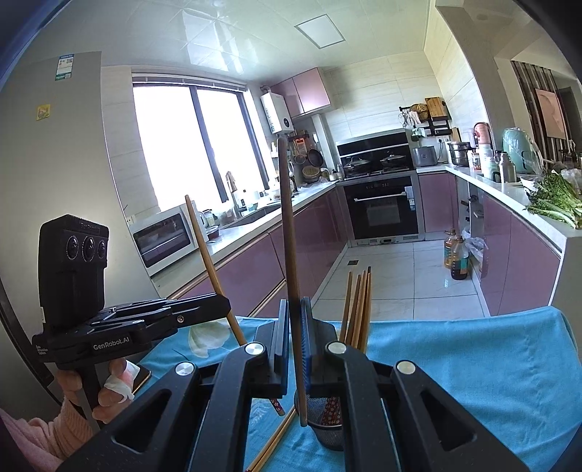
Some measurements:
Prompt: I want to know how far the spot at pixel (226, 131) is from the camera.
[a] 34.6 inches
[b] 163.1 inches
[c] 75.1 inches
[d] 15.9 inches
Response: c

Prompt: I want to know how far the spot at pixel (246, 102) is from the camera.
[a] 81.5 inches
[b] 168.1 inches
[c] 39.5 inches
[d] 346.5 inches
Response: a

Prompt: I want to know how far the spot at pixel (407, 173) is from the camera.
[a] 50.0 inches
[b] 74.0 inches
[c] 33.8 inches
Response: b

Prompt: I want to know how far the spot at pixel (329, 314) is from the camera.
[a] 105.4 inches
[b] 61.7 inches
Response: b

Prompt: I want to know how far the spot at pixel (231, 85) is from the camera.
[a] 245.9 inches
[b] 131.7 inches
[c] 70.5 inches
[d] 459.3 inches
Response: c

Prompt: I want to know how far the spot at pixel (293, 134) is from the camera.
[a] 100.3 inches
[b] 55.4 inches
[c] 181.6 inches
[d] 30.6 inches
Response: a

